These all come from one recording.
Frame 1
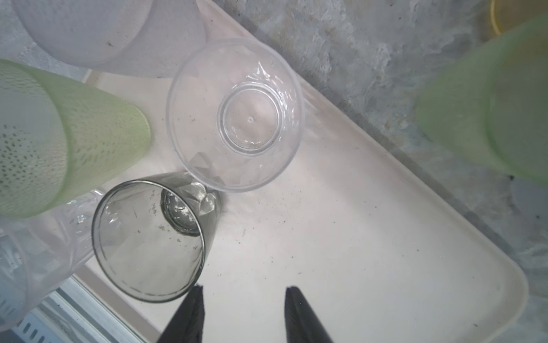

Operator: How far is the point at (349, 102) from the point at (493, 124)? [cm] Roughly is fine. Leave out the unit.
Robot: 9
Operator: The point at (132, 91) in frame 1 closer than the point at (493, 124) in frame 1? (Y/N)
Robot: N.
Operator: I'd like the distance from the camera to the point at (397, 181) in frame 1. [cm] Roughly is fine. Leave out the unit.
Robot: 20
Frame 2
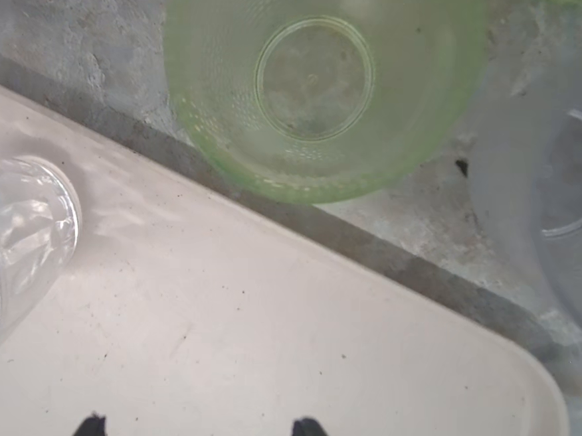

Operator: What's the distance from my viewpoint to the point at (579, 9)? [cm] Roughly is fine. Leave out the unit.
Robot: 18
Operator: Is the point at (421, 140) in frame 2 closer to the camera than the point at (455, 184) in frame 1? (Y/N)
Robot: Y.
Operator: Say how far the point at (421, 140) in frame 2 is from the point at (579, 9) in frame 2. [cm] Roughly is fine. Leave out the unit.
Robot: 11
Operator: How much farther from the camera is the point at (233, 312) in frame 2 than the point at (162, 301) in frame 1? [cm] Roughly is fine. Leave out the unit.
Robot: 6
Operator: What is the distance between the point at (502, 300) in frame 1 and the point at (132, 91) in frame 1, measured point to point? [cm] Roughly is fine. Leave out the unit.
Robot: 34
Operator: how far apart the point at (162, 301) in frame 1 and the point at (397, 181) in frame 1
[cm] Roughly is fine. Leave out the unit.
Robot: 19
